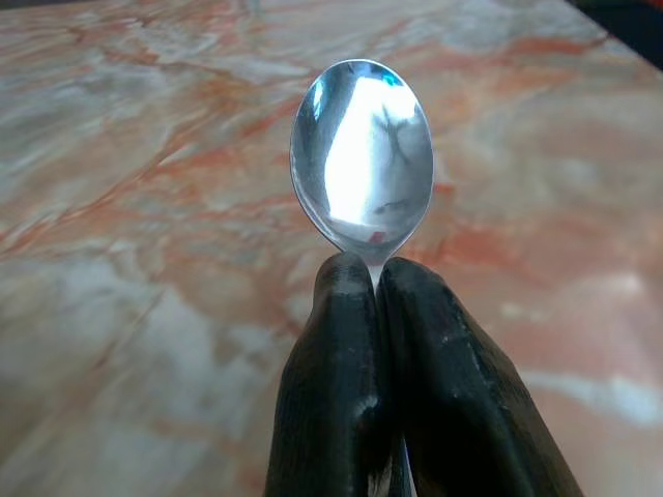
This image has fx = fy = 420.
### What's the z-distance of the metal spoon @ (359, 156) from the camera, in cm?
11.8 centimeters.

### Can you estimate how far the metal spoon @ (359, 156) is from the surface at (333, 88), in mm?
21 millimeters.

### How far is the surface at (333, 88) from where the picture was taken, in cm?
11.9 centimeters.

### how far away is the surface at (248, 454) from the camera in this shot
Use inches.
5.1 inches.

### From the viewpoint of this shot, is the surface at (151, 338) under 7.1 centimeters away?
Nope.

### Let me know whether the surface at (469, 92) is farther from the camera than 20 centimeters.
Yep.

